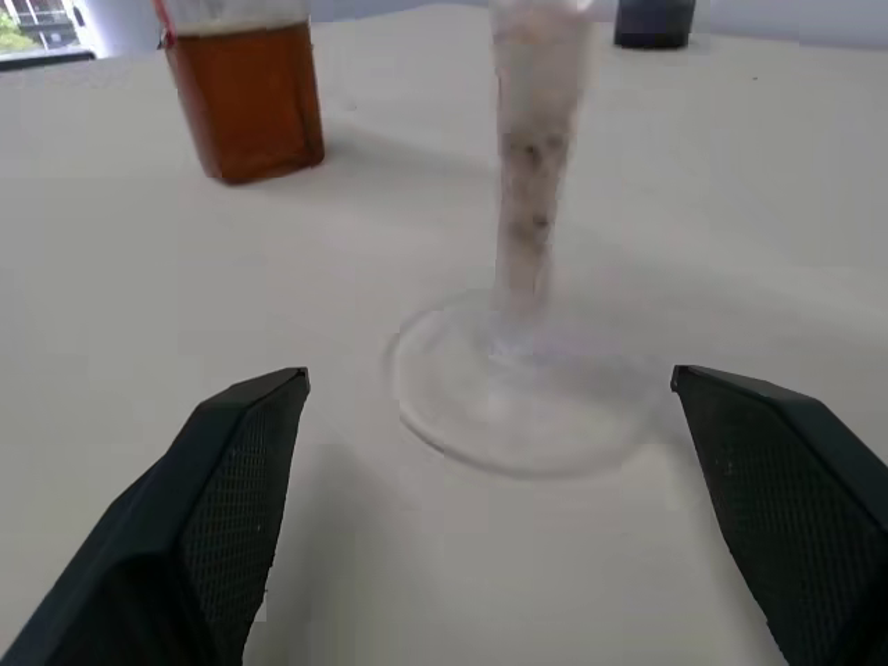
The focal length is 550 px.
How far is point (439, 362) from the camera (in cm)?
15.9
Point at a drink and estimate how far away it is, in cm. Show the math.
Position in the image: (247, 86)
Endpoints: (237, 32), (255, 179)
Apparent span = √((255 − 237)² + (179 − 32)²) = 148 px
True span ≈ 6.7 cm
Distance from the camera = focal length × true span / apparent span = 550 × 6.7 / 148 = 24.9 cm
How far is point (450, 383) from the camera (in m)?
0.151
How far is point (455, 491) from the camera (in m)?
0.123
